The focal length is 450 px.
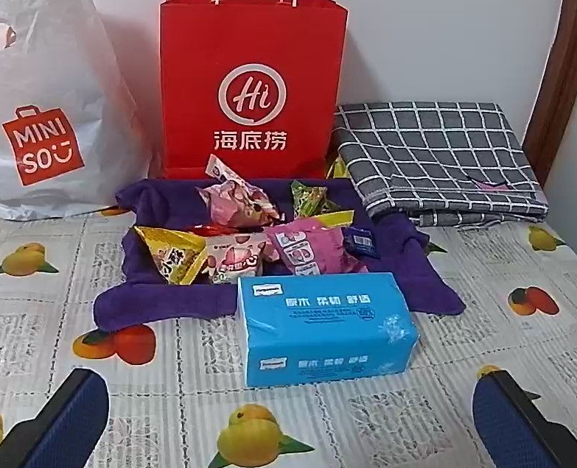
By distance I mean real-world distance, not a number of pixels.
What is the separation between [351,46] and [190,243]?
408 mm

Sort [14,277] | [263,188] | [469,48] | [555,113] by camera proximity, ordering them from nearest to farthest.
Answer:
[14,277] → [263,188] → [469,48] → [555,113]

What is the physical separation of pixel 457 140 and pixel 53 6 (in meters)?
0.63

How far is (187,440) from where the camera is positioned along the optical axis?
341 mm

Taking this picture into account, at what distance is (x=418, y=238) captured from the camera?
1.776 ft

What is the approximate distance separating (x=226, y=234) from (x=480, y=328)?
307 mm

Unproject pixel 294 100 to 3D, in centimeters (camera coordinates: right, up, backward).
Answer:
(0.7, 17.2, -56.7)

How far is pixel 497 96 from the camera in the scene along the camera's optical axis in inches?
29.93

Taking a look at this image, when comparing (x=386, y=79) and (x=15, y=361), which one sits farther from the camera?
(x=386, y=79)

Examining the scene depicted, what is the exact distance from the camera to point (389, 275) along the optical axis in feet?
1.48

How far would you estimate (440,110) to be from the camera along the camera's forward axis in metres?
0.73

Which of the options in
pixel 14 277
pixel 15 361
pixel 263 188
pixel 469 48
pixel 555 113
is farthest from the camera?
pixel 555 113

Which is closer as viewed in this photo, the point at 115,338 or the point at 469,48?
the point at 115,338

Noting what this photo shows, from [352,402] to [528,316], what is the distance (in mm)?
265

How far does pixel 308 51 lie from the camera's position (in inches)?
20.84

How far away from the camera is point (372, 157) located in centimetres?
64.1

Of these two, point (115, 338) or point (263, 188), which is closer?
point (115, 338)

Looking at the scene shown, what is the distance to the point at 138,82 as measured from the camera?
2.031 feet

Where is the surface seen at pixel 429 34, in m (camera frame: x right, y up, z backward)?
(0.230, 0.328, -0.665)

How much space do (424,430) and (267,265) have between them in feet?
0.82

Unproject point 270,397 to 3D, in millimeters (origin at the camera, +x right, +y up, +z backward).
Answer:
(-16, -147, -387)

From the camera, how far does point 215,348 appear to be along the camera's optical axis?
42.6 cm

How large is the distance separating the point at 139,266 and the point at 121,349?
0.09 meters
